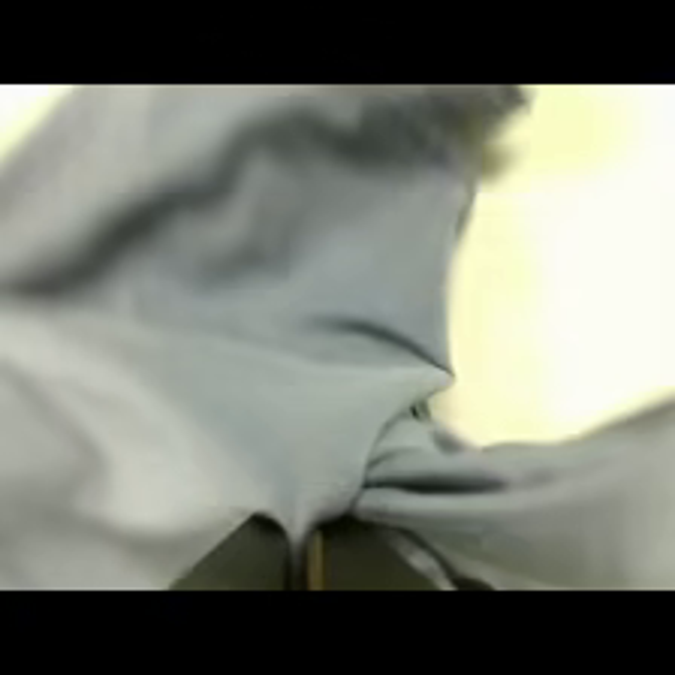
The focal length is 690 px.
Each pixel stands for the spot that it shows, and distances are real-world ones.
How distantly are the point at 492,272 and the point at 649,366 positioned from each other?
0.07 meters

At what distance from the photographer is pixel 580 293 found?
11.22 inches

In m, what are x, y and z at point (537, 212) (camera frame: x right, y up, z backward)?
(0.102, 0.068, -0.287)

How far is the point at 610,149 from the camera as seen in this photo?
10.62 inches

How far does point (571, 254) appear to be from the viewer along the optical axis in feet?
0.93

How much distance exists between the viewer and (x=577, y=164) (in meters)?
0.28

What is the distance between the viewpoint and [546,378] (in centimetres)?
29.7

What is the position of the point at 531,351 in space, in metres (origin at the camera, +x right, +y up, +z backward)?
(0.103, 0.010, -0.298)

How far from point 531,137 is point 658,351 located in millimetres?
100

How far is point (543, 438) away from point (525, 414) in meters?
0.01

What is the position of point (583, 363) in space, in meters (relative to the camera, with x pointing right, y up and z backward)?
(0.121, 0.005, -0.288)

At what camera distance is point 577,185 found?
0.28 m

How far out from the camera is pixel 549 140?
10.99 inches

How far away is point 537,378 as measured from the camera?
29.9 centimetres

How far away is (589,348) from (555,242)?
0.05 m

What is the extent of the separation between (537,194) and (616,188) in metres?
0.03

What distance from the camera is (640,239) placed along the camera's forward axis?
10.64 inches

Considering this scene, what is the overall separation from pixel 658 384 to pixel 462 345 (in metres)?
0.08
